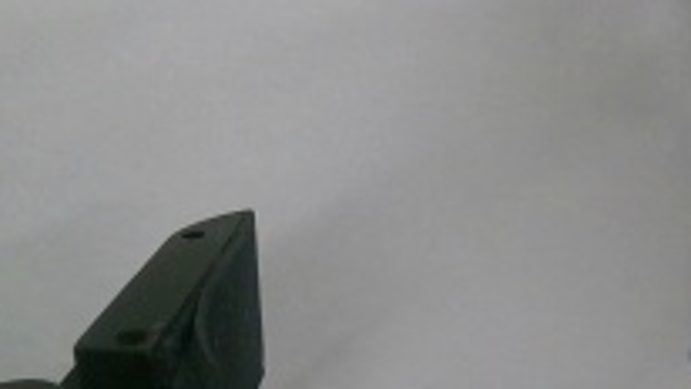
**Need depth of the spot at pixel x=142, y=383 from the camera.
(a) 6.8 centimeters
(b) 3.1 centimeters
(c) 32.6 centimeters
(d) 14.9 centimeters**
(a) 6.8 centimeters

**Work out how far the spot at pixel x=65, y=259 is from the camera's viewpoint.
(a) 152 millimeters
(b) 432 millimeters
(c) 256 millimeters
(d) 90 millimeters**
(a) 152 millimeters

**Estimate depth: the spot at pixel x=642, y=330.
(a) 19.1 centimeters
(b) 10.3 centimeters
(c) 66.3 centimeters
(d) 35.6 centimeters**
(a) 19.1 centimeters

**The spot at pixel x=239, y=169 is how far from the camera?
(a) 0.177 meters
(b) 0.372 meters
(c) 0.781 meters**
(a) 0.177 meters

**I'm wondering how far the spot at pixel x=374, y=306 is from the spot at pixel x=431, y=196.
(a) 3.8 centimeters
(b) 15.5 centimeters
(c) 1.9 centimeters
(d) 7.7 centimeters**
(a) 3.8 centimeters

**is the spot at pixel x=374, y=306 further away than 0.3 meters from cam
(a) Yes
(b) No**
(b) No

